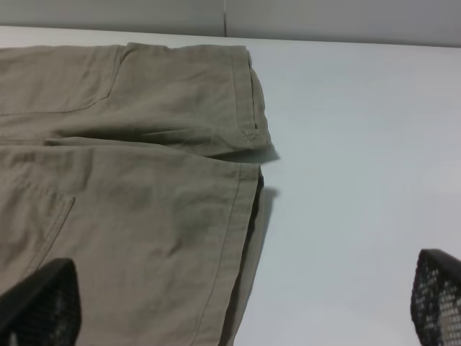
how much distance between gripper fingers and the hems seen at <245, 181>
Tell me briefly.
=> About 33.6 cm straight-line.
